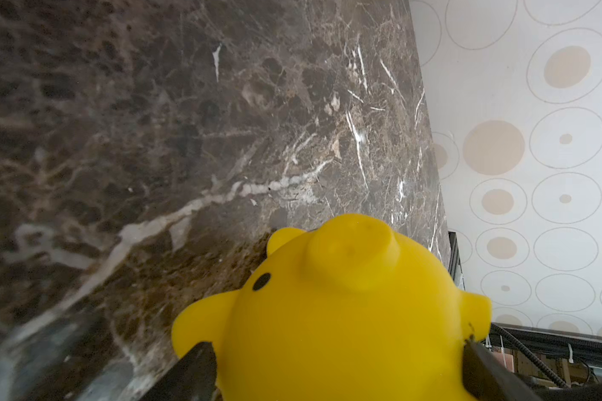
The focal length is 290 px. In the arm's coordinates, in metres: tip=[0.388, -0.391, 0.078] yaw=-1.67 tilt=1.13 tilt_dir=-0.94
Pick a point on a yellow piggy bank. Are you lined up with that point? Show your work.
Yellow piggy bank: at (339, 334)
Going straight down, the gripper lands at: (337, 356)
Offset right in the image: about -0.015 m
Offset up in the image: about 0.012 m
Image right, in the arm's axes = (cos(yaw), sin(yaw)) = (cos(-1.67), sin(-1.67)) = (-0.099, -0.995)
Image up, in the arm's axes = (-sin(yaw), cos(yaw)) = (0.995, -0.099)
Move = offset right * image right + offset up * image up = -0.015 * (-0.099, -0.995) + 0.012 * (0.995, -0.099) = (0.013, 0.014) m
Goal = tip + move = (0.388, -0.391) + (0.013, 0.014) = (0.401, -0.377) m
Distance to move = sqrt(0.013^2 + 0.014^2) = 0.019 m
Lined up (within 0.02 m)? 0.019 < 0.02, so yes
